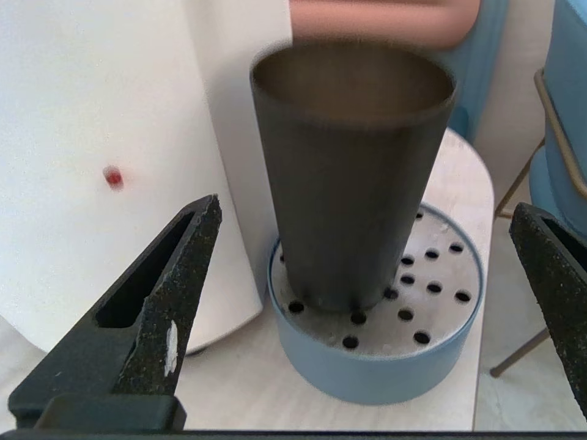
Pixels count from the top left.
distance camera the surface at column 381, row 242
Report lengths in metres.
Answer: 0.169 m
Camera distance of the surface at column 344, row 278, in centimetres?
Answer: 18.2 cm
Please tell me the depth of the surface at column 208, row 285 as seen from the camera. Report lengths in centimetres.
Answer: 20.8 cm
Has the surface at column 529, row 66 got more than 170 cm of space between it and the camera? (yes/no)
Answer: No
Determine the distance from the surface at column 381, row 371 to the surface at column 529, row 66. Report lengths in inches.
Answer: 44.4 in
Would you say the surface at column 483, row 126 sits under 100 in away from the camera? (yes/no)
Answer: Yes
